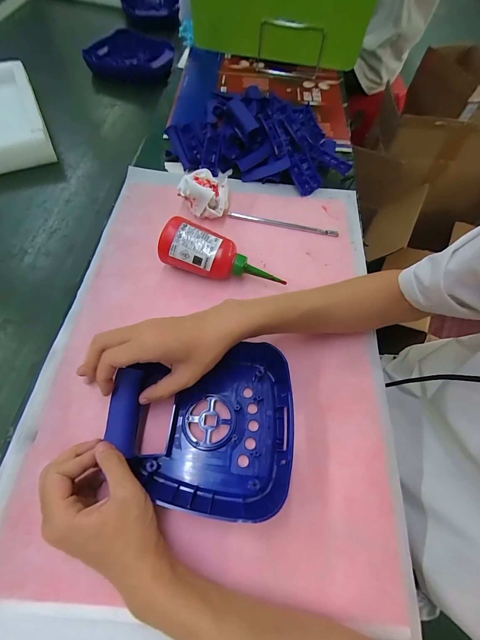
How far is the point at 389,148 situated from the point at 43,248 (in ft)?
3.479

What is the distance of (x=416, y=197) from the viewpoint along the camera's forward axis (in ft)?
3.461

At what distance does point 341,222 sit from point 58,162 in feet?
1.679

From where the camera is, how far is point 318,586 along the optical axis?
26.0 cm

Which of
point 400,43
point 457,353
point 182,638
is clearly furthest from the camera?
point 400,43

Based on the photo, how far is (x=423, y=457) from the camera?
358mm

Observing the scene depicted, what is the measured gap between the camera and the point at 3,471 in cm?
29.0

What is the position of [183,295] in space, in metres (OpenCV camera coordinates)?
(-0.077, -0.033, 0.401)

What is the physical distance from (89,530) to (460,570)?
317 millimetres

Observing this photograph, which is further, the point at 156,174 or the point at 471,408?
the point at 156,174

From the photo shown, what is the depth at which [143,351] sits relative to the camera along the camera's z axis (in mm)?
261

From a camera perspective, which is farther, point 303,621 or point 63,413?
point 63,413

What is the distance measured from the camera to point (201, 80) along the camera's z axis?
0.643 m

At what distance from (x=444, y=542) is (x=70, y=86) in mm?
1498

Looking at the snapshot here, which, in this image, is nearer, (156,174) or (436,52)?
(156,174)

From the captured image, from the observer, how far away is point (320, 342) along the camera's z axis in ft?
1.225

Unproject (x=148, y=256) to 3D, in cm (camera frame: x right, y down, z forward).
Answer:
(-13.2, -9.2, 42.8)

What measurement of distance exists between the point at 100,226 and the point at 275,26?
2.137ft

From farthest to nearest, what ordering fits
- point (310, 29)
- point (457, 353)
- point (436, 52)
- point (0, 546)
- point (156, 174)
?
point (436, 52)
point (310, 29)
point (156, 174)
point (457, 353)
point (0, 546)

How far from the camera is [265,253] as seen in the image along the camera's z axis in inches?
17.62

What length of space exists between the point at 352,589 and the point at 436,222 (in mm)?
1305

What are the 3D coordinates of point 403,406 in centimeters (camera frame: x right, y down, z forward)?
(23.1, 12.3, 41.9)

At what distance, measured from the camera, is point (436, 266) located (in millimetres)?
308
